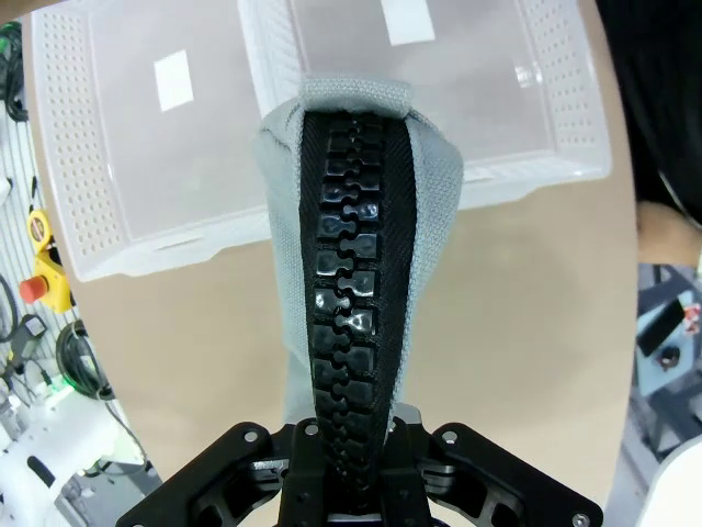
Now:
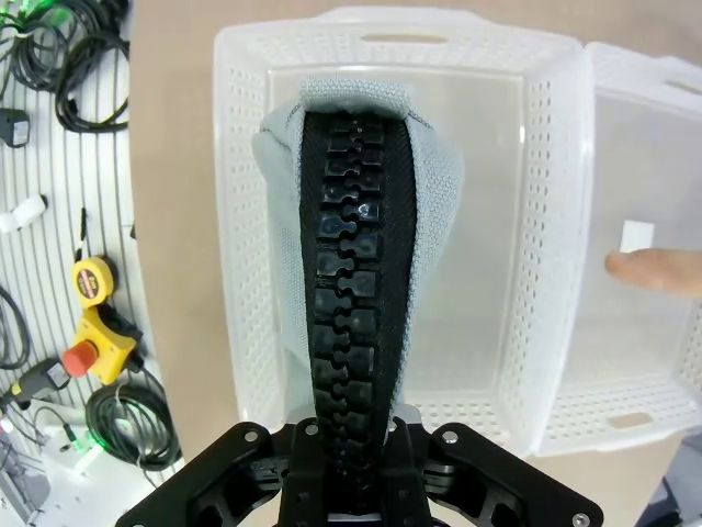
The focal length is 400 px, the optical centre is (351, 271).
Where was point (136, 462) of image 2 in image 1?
[96, 394]
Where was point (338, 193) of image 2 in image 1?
moved
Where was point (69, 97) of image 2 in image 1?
[15, 99]
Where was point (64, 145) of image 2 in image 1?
[17, 134]
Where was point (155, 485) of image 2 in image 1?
[122, 422]
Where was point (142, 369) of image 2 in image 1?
hidden
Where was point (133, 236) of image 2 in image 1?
hidden
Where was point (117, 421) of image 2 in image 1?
[82, 358]
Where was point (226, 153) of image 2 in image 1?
[40, 58]
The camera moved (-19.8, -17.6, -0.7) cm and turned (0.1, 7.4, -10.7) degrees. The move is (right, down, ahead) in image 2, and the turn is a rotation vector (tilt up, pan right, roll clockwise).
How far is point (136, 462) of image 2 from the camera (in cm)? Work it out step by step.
Same point in image 1: (96, 394)
Lens distortion: too large to triangulate
Depth ~ 51.2 cm
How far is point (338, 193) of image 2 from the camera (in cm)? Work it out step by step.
Same point in image 1: it moved, so can't triangulate
Depth ~ 8.5 cm
